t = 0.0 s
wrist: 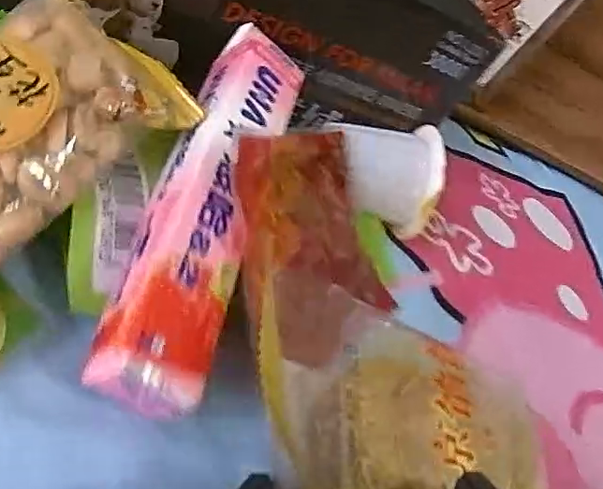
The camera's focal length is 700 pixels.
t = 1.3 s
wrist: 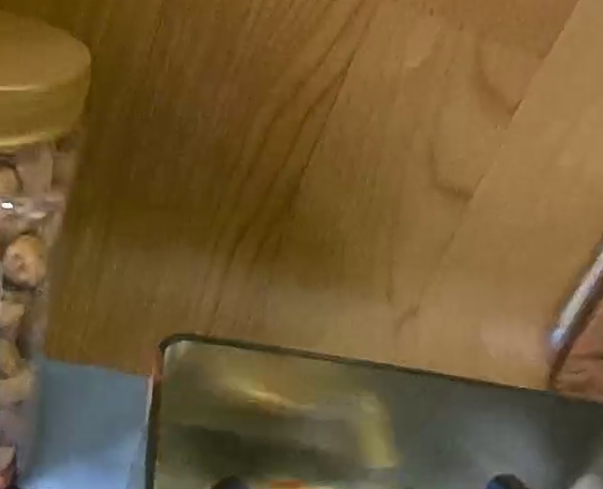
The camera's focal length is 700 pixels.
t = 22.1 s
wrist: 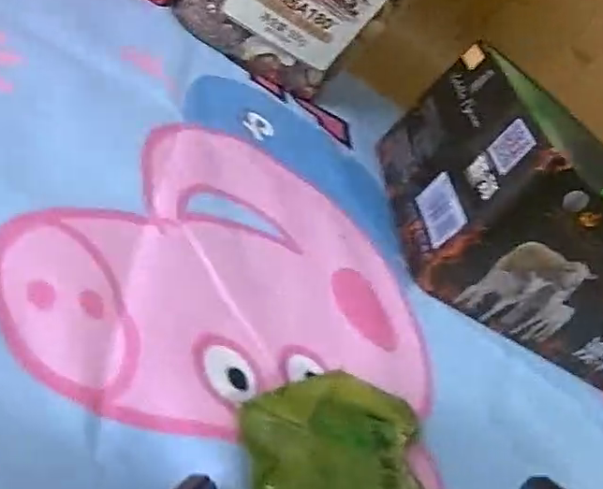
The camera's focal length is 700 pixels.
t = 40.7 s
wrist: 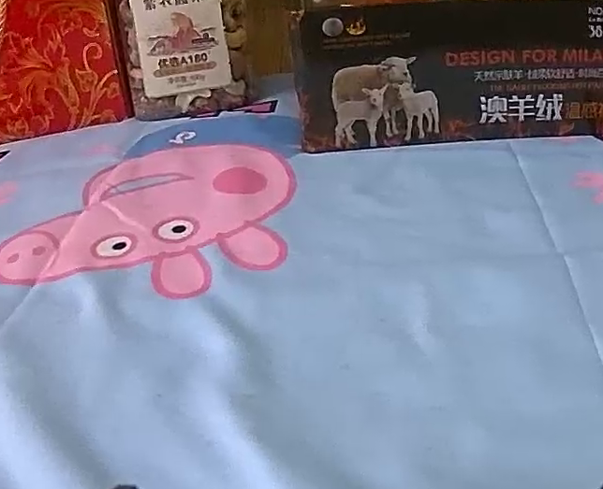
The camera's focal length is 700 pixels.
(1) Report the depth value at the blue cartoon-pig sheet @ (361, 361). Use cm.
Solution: 23.5 cm.
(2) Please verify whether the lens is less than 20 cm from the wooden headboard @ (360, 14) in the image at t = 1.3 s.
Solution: No.
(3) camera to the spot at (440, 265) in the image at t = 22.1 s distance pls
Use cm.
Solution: 28.2 cm.
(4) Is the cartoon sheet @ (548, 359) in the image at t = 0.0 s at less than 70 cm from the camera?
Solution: Yes.
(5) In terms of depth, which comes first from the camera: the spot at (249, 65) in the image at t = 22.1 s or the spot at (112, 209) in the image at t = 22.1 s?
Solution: The spot at (112, 209) in the image at t = 22.1 s.
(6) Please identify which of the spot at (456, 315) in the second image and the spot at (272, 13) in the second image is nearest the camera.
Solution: The spot at (272, 13) in the second image.
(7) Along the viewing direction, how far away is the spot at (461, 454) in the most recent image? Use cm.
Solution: 19.4 cm.
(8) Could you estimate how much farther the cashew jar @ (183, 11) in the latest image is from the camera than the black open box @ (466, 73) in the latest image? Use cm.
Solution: 9.0 cm.
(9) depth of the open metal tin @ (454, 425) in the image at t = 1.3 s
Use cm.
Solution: 25.2 cm.
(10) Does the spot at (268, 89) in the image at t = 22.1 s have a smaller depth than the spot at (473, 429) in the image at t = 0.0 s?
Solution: No.
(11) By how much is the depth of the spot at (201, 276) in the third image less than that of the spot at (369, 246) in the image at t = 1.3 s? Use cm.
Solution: 15.3 cm.
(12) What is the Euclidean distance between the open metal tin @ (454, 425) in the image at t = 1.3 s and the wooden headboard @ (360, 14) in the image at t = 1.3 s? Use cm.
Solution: 17.7 cm.
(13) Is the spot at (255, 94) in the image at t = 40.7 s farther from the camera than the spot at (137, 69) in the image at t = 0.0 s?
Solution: Yes.
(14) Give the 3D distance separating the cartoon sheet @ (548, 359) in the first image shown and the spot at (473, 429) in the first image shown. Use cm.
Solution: 12.6 cm.
